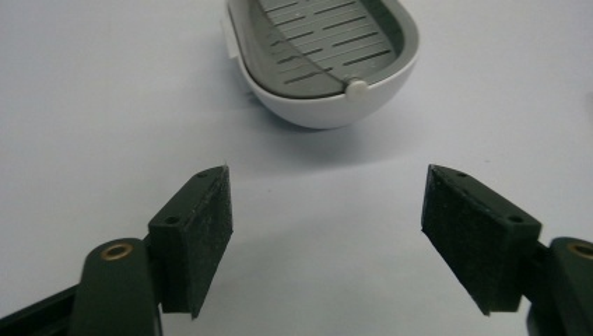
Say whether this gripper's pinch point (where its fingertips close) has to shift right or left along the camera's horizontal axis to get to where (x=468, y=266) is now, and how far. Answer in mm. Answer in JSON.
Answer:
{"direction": "right", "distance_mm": 36}

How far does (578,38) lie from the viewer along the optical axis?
0.291 meters

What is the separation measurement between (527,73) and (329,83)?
210 mm

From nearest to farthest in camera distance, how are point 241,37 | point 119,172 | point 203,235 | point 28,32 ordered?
point 203,235 → point 119,172 → point 241,37 → point 28,32

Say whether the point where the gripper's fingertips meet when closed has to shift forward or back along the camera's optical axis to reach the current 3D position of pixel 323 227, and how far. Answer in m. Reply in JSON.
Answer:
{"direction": "forward", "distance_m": 0.026}

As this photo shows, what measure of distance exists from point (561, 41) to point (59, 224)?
0.407 metres

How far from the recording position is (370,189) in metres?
0.155

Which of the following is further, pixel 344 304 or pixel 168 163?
pixel 168 163

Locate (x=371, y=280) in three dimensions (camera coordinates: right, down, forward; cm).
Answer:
(3.2, 4.8, 12.8)

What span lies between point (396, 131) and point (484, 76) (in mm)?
108

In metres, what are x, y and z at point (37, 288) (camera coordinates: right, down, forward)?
(-0.094, 0.044, 0.109)

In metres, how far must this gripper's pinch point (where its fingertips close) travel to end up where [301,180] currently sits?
0.039

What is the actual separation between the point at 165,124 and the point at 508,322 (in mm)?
182

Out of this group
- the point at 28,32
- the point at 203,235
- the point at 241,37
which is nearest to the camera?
the point at 203,235

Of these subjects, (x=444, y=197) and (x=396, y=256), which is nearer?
(x=444, y=197)

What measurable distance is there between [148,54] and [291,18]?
9.3 centimetres

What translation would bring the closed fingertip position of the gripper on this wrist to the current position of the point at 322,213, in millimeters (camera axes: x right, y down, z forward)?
(3, 14, 30)

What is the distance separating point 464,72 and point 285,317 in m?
0.218

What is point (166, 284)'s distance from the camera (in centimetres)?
6.7

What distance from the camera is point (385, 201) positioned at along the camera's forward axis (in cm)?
15.2

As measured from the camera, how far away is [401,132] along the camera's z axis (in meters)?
0.183

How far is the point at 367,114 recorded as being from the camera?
0.145 m

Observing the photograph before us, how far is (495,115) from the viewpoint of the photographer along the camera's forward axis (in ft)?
0.673

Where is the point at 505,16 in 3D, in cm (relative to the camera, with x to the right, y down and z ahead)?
(20.7, -15.1, 29.8)

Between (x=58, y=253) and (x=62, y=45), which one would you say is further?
(x=62, y=45)

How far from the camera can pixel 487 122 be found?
0.200 m

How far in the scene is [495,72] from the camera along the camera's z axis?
0.237m
